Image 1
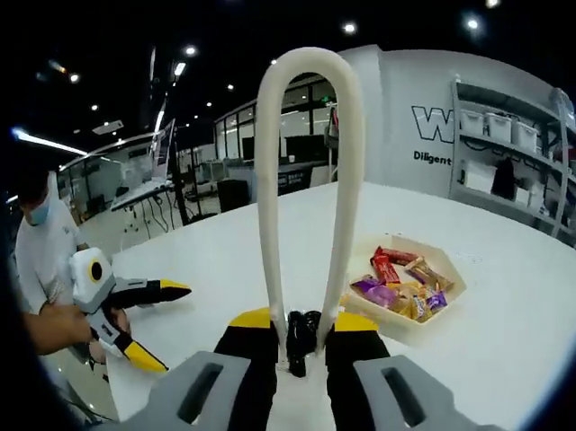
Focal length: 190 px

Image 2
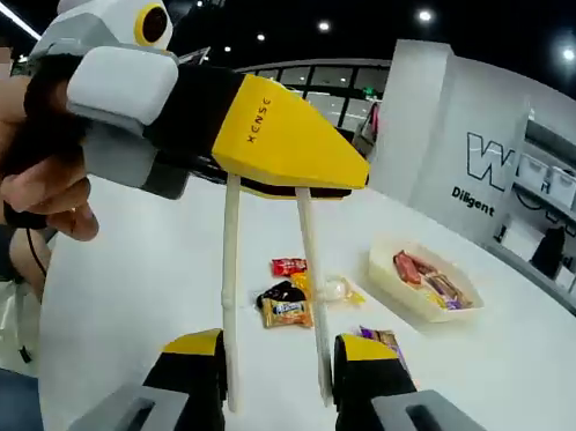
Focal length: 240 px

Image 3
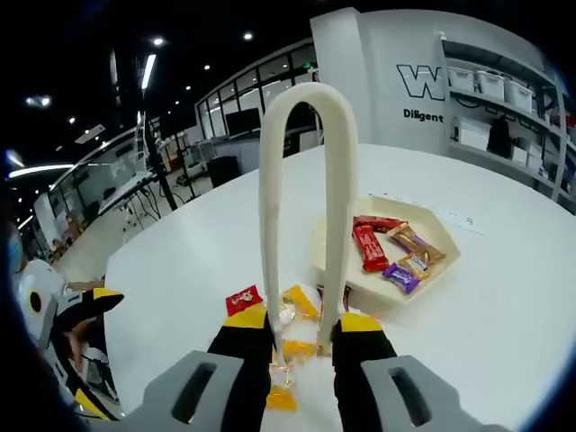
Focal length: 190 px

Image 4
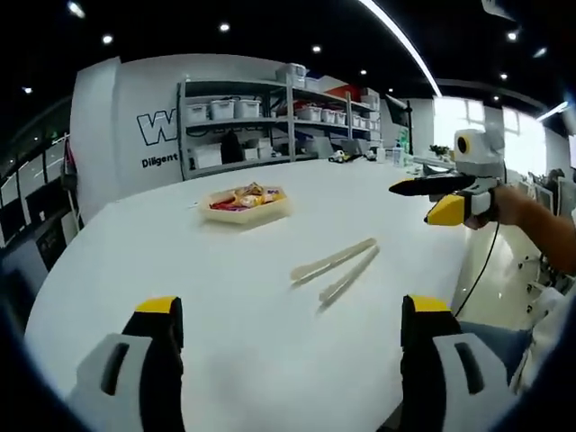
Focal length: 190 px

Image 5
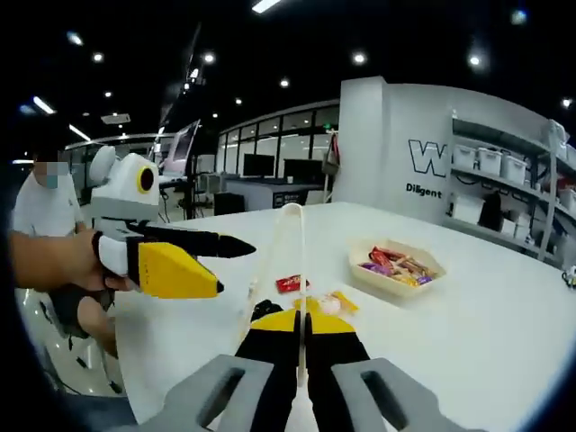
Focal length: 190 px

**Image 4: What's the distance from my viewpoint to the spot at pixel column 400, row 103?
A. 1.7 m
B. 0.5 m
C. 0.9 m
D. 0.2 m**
A

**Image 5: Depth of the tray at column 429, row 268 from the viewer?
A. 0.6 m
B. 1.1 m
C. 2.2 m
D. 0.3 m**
D

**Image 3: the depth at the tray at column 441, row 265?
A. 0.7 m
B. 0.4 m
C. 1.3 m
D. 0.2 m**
D

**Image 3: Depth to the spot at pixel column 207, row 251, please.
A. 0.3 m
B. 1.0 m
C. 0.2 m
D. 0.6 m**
A

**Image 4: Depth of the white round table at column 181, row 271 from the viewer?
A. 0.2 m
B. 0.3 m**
A

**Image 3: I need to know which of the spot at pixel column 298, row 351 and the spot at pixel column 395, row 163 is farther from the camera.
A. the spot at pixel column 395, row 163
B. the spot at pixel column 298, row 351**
A

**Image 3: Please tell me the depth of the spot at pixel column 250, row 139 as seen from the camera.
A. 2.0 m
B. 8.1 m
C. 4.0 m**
A

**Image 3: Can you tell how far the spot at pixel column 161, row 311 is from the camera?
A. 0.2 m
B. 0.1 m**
A

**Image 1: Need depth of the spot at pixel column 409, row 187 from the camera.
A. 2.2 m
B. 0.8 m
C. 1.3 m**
A

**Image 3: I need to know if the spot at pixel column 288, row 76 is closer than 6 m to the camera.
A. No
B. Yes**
B

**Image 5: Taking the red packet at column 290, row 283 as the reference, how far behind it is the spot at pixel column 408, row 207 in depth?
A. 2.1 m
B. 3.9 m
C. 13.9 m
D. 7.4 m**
A

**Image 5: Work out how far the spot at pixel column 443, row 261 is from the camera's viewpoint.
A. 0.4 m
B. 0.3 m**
A

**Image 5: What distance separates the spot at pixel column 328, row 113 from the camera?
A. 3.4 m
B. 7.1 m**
A

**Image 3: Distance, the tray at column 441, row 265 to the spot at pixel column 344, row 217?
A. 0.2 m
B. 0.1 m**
A

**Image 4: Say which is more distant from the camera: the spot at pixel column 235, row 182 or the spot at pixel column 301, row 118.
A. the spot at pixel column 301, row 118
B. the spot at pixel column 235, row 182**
A

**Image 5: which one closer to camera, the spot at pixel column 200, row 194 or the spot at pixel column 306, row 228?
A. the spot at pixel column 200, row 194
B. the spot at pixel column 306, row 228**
B

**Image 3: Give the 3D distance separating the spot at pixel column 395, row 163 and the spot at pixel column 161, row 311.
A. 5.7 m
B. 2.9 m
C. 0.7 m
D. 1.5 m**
C

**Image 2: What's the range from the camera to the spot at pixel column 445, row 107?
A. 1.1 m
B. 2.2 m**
B

